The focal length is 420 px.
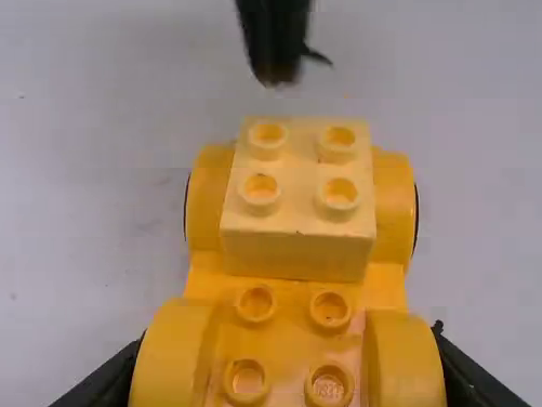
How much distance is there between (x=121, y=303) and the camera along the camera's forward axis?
120mm

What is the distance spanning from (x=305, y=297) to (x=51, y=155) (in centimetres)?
11.3

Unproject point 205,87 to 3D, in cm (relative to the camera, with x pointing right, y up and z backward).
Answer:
(-2.7, 4.9, -17.7)

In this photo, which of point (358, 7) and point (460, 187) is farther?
point (358, 7)

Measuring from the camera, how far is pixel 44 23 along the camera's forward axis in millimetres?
207

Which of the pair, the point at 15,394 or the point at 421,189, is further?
the point at 421,189

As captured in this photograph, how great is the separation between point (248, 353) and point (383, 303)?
0.03 meters

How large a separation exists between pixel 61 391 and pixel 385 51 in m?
0.18

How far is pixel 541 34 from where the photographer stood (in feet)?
0.67

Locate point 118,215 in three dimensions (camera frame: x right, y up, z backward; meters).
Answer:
(-0.049, -0.004, -0.138)

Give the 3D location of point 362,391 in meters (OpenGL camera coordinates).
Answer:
(0.018, -0.037, -0.081)

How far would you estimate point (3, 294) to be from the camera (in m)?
0.12

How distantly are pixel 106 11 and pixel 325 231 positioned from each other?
0.19m

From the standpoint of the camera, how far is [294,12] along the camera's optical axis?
0.279 ft

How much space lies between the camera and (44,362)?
0.363 ft

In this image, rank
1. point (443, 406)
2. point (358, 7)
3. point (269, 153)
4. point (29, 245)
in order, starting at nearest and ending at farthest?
point (443, 406)
point (269, 153)
point (29, 245)
point (358, 7)

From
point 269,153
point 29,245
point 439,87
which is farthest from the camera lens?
point 439,87

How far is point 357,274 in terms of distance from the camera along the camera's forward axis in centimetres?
9.4

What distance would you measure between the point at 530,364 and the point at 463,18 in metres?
0.17

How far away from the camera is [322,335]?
89 mm

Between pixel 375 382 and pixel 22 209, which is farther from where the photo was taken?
pixel 22 209

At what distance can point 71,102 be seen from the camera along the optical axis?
17.2cm

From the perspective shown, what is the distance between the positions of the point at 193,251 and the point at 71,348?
0.04 m
